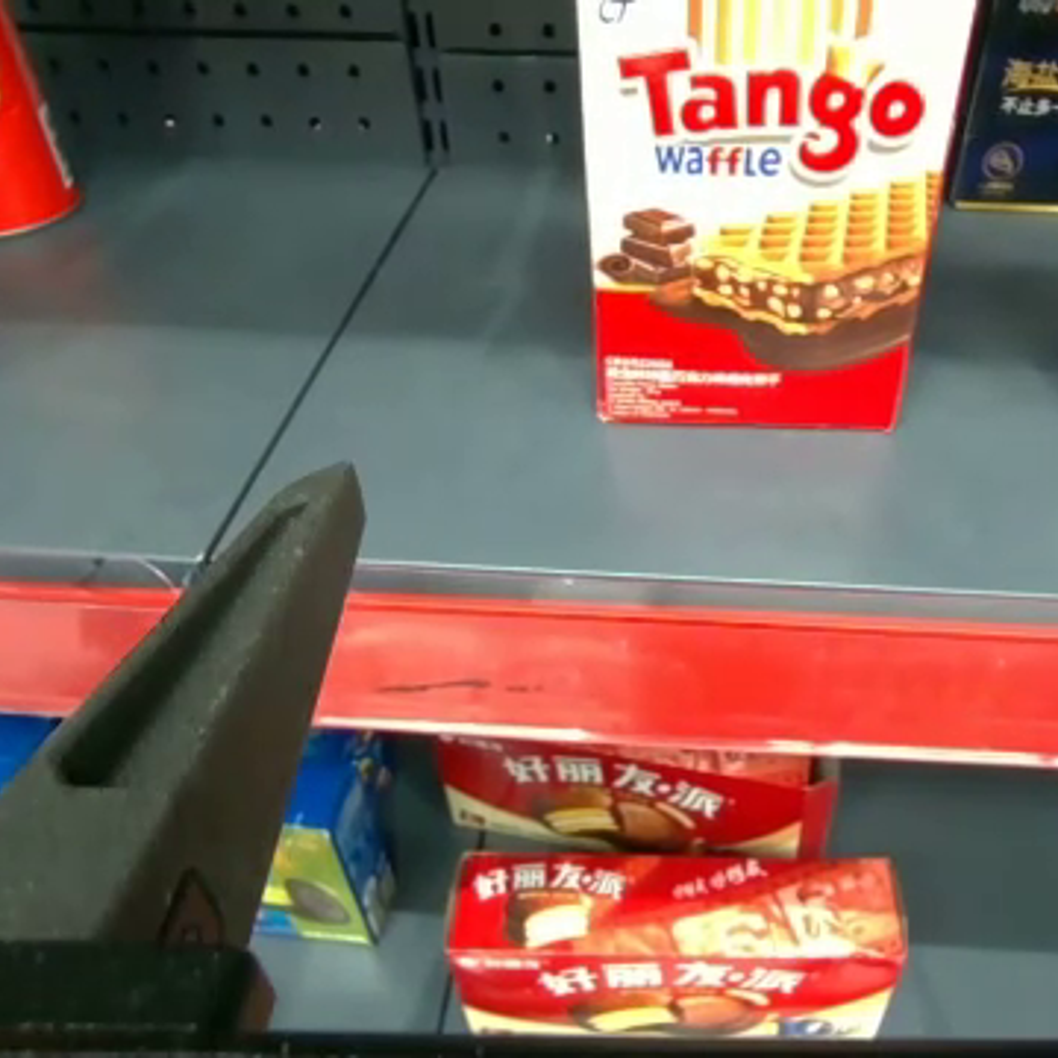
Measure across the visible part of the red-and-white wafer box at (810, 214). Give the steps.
Actual span ~ 10.1 cm
Edge pixels: (589, 214), (938, 214)
Apparent span = 938 - 589 = 349 px
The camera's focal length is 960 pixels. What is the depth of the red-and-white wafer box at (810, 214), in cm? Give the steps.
Distance = focal length * actual span / apparent span = 960 * 10.1 / 349 = 27.8 cm
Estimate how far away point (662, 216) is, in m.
0.274
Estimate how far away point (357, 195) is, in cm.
45.6
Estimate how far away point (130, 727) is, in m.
0.082
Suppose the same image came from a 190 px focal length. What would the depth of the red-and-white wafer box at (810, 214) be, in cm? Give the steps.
Distance = focal length * actual span / apparent span = 190 * 10.1 / 349 = 5.5 cm
